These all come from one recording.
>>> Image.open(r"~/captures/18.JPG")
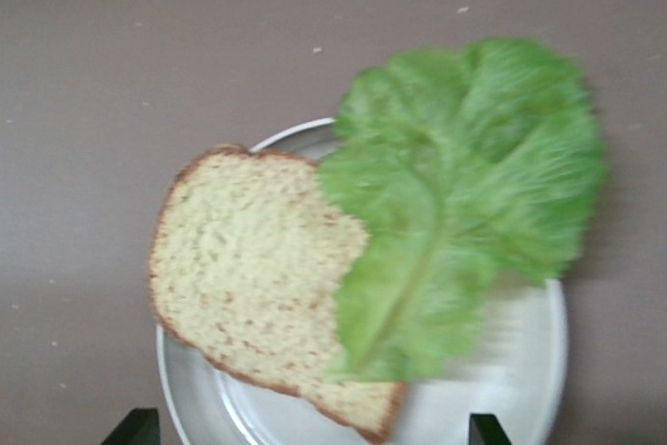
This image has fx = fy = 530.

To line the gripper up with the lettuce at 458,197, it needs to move 2.2 inches to the right.
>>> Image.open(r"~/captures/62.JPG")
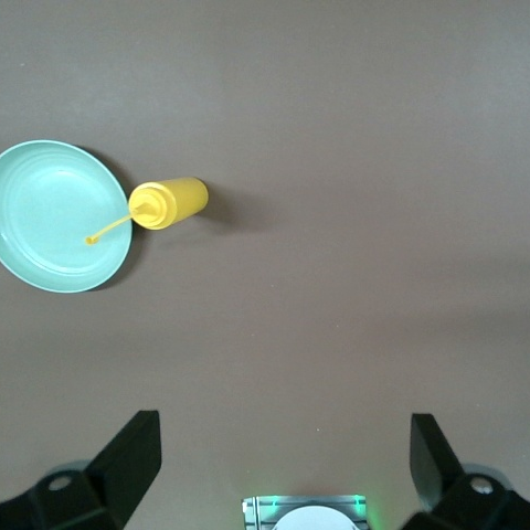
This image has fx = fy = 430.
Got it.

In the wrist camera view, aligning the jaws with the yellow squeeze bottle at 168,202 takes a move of 5.4 inches to the left and 3.7 inches up.
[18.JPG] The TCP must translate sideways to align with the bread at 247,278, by 1.5 inches to the left.
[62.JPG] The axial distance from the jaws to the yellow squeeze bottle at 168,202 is 10.9 inches.
